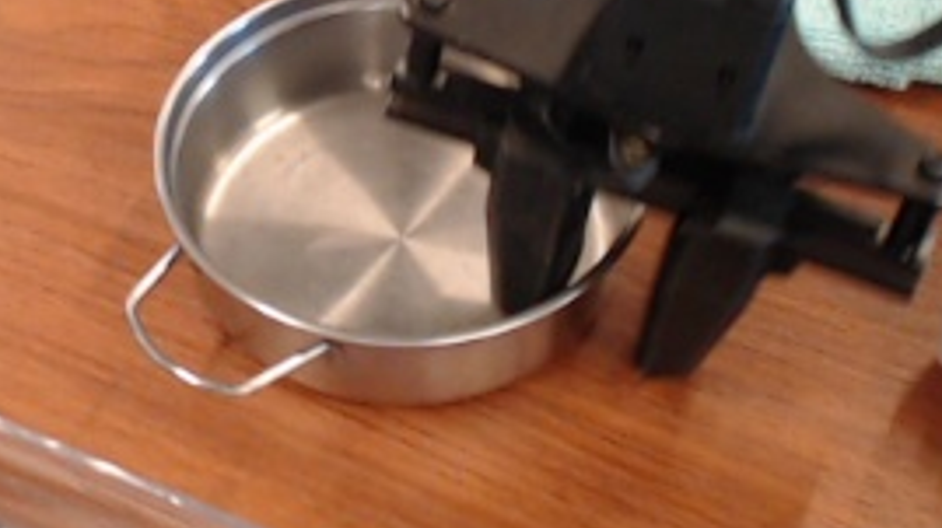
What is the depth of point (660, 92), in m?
0.363
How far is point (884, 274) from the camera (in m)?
0.379
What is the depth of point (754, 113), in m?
0.370
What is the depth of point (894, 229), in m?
0.374
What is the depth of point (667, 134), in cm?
36.5
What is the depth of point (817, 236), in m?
0.379
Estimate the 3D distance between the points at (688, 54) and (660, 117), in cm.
1.6
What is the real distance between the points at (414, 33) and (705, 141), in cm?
5.7
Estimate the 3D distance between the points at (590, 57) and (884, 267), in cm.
6.7
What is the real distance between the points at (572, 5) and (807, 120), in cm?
4.6
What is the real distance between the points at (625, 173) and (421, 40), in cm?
4.4
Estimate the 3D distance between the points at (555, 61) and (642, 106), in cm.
1.8
